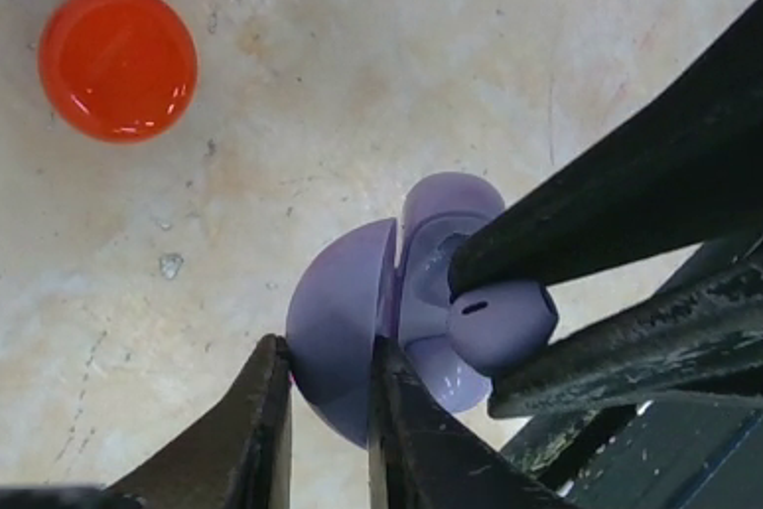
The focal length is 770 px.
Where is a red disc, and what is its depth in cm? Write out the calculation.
Pixel: (115, 52)
Edges: (40, 64), (196, 64)
Size in the image = 196 - 40 = 156 px
True size ≈ 4.7 cm
Distance from the camera = focal length × true size / size in the image = 770 × 4.7 / 156 = 23.2 cm
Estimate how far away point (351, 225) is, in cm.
29.9
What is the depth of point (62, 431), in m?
0.269
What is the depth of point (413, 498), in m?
0.082
